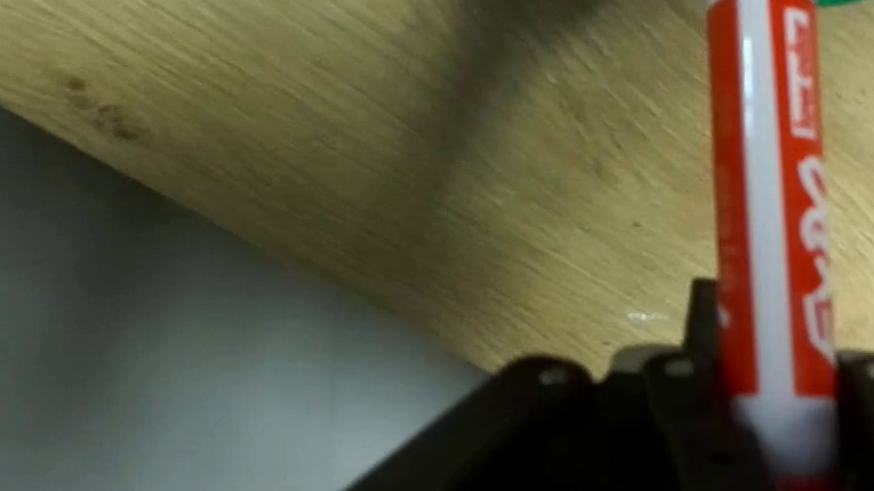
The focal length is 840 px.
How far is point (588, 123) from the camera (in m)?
0.28
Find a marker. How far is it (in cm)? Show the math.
Position in the image: (777, 327)
Edges: (716, 206), (827, 202)
Size in pixels = sqrt((827 - 716)**2 + (206 - 202)**2) = 111 px
Real size ~ 1.7 cm
Depth = focal length * real size / size in pixels = 840 * 1.7 / 111 = 12.9 cm
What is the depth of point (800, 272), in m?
0.13
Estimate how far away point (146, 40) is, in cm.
23.5
